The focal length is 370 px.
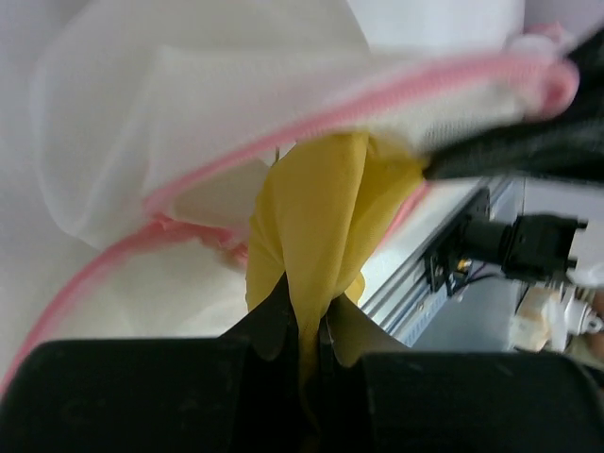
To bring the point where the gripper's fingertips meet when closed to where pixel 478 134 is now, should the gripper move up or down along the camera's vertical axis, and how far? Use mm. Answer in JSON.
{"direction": "up", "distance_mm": 44}

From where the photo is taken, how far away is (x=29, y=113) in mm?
156

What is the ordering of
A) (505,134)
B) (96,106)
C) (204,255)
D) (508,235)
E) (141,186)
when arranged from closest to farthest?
(505,134) → (96,106) → (141,186) → (204,255) → (508,235)

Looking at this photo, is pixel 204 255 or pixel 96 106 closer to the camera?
pixel 96 106

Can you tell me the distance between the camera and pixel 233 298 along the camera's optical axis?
25.0 centimetres

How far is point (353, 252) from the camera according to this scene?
0.099m

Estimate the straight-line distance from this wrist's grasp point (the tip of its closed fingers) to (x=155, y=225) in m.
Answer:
0.107

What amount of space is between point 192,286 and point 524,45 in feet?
1.895

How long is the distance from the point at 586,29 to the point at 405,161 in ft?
2.181

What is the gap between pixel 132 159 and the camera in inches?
7.50

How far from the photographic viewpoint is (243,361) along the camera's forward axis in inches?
1.34

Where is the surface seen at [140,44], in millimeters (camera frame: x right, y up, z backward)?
(-83, 91, -183)

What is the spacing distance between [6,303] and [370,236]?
16.7cm

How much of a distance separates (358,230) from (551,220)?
0.442 meters

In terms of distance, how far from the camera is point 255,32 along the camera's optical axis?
232 millimetres

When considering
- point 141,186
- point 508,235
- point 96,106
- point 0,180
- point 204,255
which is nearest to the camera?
point 0,180

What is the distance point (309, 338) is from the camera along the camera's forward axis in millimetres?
83

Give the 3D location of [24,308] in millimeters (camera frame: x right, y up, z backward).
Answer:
(-130, -37, -168)

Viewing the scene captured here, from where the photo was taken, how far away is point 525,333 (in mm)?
904

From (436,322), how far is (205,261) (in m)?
0.420

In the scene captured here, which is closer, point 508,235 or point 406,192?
point 406,192

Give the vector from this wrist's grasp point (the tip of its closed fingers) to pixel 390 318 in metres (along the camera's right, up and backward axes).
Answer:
(0.098, -0.089, -0.288)

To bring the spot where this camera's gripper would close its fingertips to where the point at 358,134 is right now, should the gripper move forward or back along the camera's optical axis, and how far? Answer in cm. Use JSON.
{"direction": "back", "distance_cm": 4.9}

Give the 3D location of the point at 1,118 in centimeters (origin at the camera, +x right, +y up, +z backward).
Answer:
(-12.6, 4.5, -15.0)

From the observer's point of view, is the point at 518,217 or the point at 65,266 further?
the point at 518,217

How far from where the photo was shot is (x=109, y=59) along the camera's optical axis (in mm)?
175
